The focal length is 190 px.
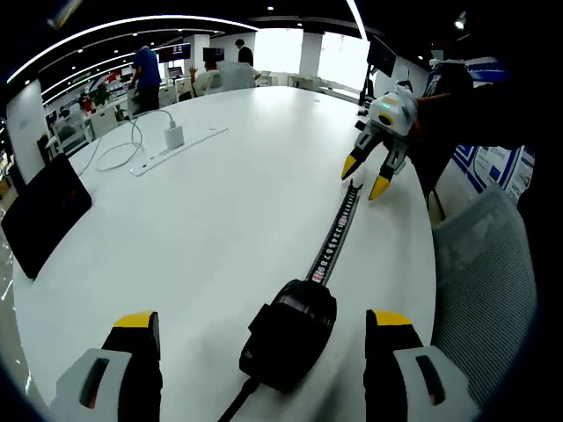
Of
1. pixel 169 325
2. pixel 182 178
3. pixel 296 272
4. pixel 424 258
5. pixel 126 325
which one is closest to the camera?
pixel 126 325

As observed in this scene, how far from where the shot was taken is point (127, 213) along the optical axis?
0.804ft

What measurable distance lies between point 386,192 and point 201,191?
1.218 feet

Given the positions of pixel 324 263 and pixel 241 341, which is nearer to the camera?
pixel 241 341

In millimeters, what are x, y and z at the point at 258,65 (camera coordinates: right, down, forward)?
(-387, -4889, 4273)

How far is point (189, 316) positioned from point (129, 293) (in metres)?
0.09

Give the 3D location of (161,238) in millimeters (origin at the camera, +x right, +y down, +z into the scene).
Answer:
(-147, 22, 221)

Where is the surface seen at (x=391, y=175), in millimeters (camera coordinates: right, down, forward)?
(206, -81, 264)

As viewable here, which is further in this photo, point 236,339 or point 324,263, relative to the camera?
point 324,263

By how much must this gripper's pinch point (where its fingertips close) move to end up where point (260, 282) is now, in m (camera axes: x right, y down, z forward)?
(-0.014, 0.008, 0.082)

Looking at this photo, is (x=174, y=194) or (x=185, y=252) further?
(x=174, y=194)

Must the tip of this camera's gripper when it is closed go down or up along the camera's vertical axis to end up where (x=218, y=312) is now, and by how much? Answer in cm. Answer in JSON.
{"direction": "down", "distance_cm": 3.3}

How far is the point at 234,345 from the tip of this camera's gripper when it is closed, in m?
0.08

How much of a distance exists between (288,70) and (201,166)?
5.84m

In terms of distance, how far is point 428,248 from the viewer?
25.1 centimetres

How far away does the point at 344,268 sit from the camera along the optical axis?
0.22 meters

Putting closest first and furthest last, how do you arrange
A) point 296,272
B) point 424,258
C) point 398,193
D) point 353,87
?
point 296,272
point 424,258
point 398,193
point 353,87

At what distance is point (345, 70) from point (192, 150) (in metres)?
5.38

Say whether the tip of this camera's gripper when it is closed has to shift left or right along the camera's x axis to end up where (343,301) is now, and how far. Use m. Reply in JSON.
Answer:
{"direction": "right", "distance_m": 0.079}

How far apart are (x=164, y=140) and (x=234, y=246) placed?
0.42 metres

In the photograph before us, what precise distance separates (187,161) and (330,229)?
12.33 inches

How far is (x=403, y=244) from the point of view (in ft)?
0.82

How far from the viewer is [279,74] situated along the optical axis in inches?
163.48

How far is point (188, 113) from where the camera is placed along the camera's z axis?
0.63 metres

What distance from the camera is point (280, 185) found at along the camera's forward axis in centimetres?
31.7

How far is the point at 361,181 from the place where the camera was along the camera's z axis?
1.186 feet

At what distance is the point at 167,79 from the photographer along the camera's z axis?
238.1 centimetres
